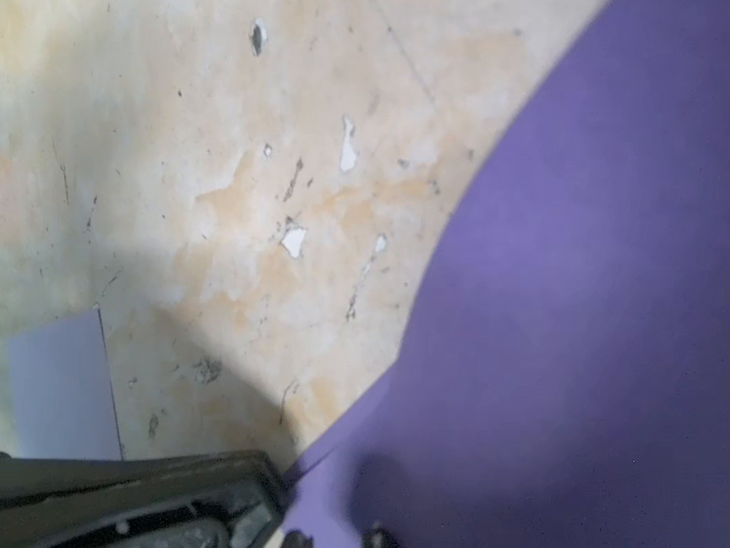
**Question:** Depth check: which is nearer the camera, pixel (133, 411) or pixel (329, 542)?
**Answer:** pixel (329, 542)

**Question:** What is the distance between the camera and pixel (514, 4)? Round it.
**Answer:** 8 centimetres

**Question:** Checking: how far is pixel (443, 461) from my camera right now? Round it.
**Answer:** 8 centimetres

**Question:** Give me the range from the camera to pixel (277, 520). Round it.
**Answer:** 10 centimetres

**Question:** nearer the camera? pixel (332, 298) or pixel (575, 173)
**Answer:** pixel (575, 173)

**Question:** Work out how far pixel (443, 461) is from pixel (277, 520). Round it.
**Answer:** 4 centimetres

**Question:** How much distance lies between pixel (514, 4) and pixel (332, 298), point to point? Round it.
**Answer:** 6 centimetres

